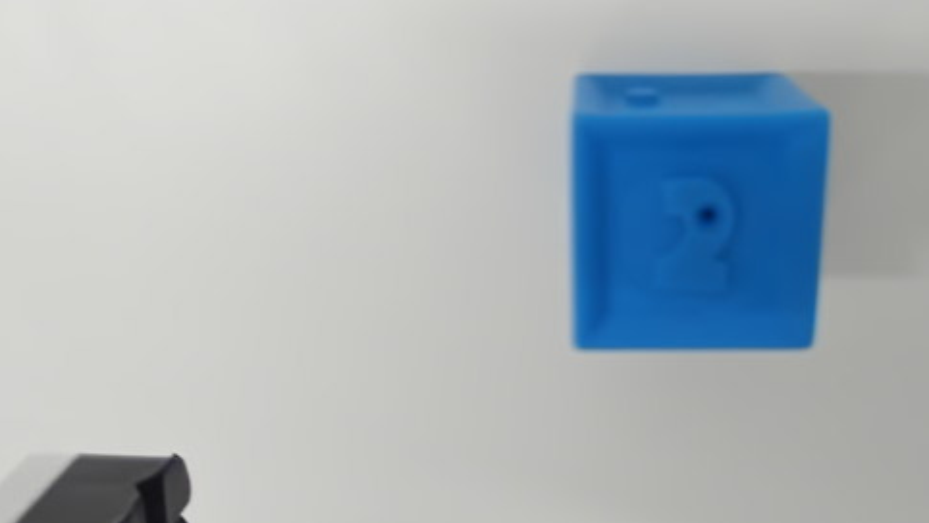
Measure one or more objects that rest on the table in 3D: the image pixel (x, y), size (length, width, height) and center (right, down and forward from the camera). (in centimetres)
- blue cube: [698, 199], [5.5, 5.3, 5.3], [5.3, -1.6, 22.7] cm

